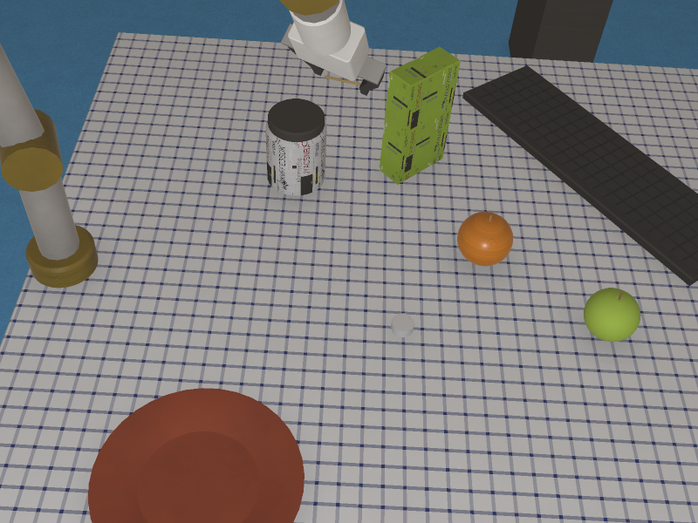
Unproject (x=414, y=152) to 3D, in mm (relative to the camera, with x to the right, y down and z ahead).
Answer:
(87, -143, 1103)

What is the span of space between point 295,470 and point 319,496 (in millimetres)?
35

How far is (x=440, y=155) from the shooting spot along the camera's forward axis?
3.785 ft

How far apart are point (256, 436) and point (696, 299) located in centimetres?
56.1

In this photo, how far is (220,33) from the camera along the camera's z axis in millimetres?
2699

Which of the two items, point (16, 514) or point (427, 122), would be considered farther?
point (427, 122)

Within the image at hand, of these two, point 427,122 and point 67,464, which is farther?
point 427,122

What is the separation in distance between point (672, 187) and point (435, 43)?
1717 millimetres

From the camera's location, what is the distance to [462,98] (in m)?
1.253

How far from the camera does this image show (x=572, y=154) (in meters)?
1.158

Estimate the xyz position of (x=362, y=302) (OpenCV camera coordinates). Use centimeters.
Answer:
(1.6, 4.9, 99.0)

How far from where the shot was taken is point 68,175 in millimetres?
1105

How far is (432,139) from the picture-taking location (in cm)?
111.2

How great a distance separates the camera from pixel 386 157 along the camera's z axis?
1.113m

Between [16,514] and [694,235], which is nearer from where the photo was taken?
[16,514]

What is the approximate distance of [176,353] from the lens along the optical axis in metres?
0.929

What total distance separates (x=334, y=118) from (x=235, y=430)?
20.63 inches
